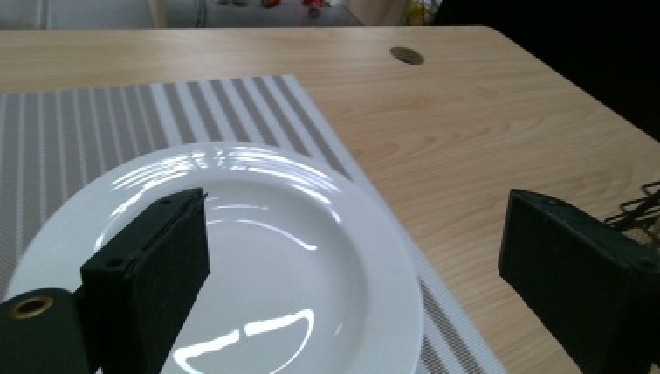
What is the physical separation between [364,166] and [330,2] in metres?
2.375

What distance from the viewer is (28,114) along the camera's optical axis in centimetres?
30.1

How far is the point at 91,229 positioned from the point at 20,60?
0.835 ft

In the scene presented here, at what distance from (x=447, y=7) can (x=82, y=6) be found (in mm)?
1687

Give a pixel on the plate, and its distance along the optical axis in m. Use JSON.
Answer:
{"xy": [301, 233], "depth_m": 0.259}

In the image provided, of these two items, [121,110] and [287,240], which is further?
[121,110]

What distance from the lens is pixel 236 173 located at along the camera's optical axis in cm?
26.0

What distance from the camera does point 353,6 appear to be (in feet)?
7.742

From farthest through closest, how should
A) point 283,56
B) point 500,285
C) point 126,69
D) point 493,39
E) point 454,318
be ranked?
point 493,39
point 283,56
point 126,69
point 500,285
point 454,318

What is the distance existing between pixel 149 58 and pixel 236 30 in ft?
0.411

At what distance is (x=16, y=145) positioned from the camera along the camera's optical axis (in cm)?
27.7

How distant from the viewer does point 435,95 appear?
464 millimetres

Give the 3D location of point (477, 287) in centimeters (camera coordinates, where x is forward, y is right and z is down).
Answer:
(27.7, 10.7, 7.3)

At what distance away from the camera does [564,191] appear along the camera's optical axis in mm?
384

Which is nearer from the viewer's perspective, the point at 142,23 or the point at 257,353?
the point at 257,353

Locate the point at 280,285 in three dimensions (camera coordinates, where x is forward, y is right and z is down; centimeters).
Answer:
(23.7, -3.1, 6.2)

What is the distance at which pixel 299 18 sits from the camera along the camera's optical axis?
7.135 ft

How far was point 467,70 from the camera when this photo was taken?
0.532m
